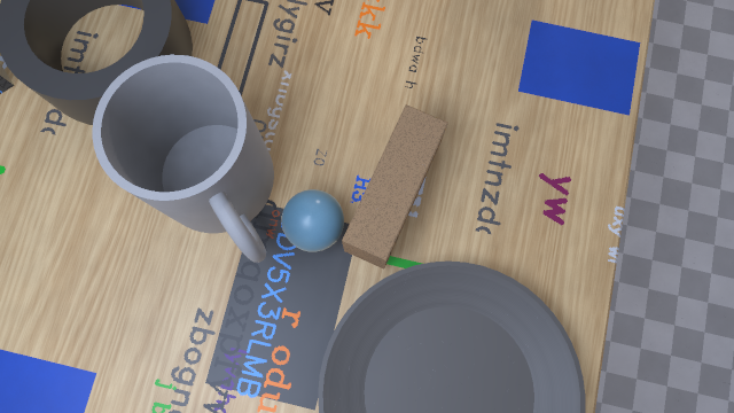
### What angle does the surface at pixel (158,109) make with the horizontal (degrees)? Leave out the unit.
90

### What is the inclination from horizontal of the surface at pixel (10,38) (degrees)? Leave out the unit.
0

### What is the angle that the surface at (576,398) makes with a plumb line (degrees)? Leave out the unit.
63

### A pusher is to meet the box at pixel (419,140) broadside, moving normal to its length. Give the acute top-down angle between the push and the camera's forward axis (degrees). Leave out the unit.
66

